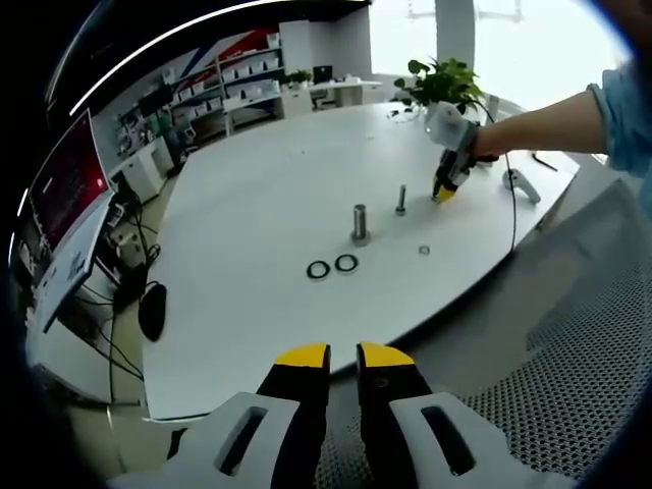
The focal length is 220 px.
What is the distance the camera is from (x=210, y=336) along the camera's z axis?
0.856 feet

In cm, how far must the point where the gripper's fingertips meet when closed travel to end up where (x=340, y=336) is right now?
14.7

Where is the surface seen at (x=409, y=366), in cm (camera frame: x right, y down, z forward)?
(3.2, 5.2, 8.1)

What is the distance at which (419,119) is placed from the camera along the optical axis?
0.894m

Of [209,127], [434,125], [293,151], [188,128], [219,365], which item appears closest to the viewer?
[219,365]

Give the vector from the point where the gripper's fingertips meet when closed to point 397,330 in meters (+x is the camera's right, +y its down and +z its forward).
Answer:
(0.080, 0.056, 0.130)

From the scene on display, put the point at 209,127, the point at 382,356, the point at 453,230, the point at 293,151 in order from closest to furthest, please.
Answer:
1. the point at 382,356
2. the point at 453,230
3. the point at 293,151
4. the point at 209,127

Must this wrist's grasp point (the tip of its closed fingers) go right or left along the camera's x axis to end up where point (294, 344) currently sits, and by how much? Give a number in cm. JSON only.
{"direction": "left", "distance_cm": 5.2}

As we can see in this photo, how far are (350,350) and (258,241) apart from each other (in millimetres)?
256

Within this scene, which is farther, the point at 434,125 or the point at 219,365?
the point at 434,125

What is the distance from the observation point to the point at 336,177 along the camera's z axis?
512mm

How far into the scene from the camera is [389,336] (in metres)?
0.250

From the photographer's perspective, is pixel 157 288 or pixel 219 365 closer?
pixel 219 365

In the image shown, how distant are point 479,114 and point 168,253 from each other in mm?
1441

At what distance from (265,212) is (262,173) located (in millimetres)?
200

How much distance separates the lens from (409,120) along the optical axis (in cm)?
86.8

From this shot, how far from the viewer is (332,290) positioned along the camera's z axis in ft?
0.995

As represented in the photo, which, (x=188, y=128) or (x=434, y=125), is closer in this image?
(x=434, y=125)

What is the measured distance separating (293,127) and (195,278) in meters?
0.826

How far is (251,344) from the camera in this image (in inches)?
10.00

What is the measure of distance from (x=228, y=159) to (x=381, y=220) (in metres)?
0.663

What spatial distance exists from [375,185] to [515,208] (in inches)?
14.64

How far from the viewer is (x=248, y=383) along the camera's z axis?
217 mm

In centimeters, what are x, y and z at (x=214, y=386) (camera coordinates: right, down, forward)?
(-16.5, 18.7, 21.1)

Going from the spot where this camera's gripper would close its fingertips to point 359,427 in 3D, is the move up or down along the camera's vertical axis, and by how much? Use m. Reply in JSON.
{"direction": "down", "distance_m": 0.150}

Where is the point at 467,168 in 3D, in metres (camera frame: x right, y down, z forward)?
(0.231, -0.141, 0.316)

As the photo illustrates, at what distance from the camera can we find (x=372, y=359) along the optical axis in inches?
3.54
